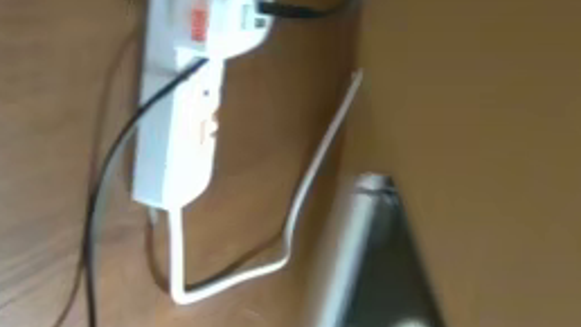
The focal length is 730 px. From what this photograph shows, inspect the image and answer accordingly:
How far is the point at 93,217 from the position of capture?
16.87 inches

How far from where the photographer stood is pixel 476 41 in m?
0.75

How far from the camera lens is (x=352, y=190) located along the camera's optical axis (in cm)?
85.1

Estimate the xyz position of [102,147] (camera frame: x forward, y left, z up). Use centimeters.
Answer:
(42.1, 10.5, 1.0)

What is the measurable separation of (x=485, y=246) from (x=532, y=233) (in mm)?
54

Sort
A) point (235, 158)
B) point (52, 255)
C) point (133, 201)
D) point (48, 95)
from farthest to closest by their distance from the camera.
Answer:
point (235, 158) → point (133, 201) → point (52, 255) → point (48, 95)

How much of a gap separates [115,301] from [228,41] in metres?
0.18

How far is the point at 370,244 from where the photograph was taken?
130mm

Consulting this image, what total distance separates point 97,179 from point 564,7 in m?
0.50

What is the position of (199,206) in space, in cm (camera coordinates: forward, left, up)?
(54.7, 6.6, -3.0)

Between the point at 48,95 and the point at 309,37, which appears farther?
the point at 309,37

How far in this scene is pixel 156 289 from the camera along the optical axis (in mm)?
518

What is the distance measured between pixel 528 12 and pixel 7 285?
0.55 meters

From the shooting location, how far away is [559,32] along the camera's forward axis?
0.71 m

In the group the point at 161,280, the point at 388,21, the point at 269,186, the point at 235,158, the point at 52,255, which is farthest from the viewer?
the point at 388,21

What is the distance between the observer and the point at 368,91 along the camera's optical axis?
812 mm

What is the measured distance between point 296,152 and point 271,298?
146 mm

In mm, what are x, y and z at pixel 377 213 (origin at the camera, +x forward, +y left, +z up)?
(129, -15, -8)

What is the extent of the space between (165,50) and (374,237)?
321 millimetres

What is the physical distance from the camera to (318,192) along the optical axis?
0.80 metres

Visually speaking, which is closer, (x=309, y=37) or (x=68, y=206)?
(x=68, y=206)

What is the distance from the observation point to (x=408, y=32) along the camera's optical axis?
778mm

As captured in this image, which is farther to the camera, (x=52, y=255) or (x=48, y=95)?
(x=52, y=255)
